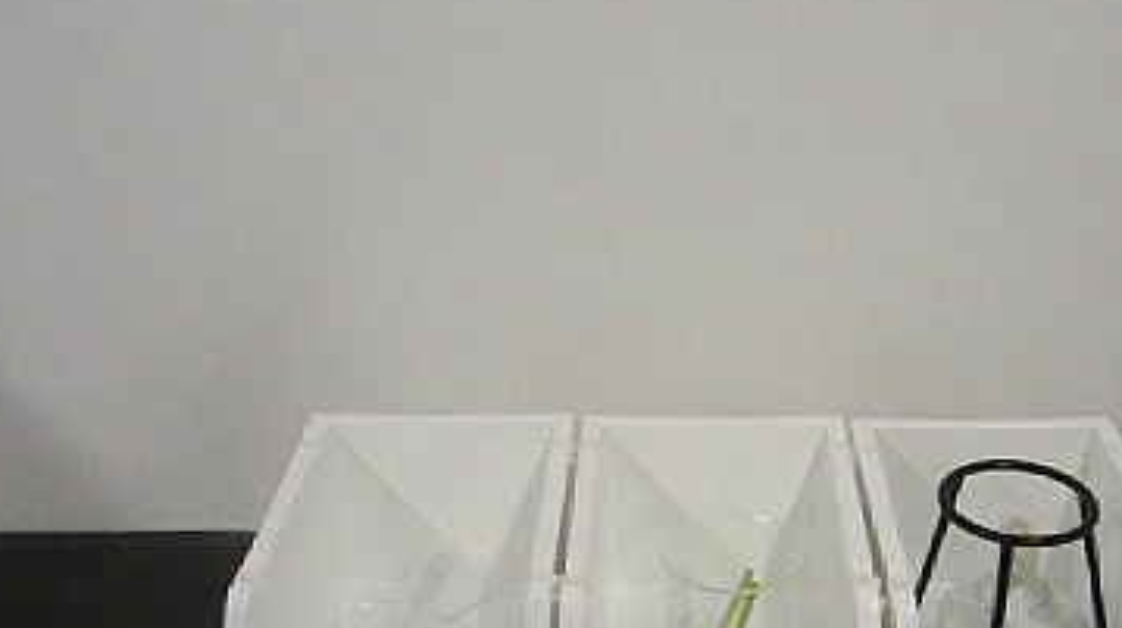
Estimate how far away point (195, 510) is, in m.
0.994
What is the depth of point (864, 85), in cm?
88.5
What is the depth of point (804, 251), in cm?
92.7
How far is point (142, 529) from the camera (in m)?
1.003
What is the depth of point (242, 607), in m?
0.743
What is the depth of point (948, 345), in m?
0.948
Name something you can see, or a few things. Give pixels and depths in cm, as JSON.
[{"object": "black metal tripod stand", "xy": [948, 498], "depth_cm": 89.7}, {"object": "glass beaker with droppers", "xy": [723, 585], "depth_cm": 92.2}]
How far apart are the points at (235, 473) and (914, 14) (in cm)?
50.9
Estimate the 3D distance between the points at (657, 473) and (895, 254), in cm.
19.4
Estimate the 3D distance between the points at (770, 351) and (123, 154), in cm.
40.2
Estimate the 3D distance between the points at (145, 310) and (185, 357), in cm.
3.7
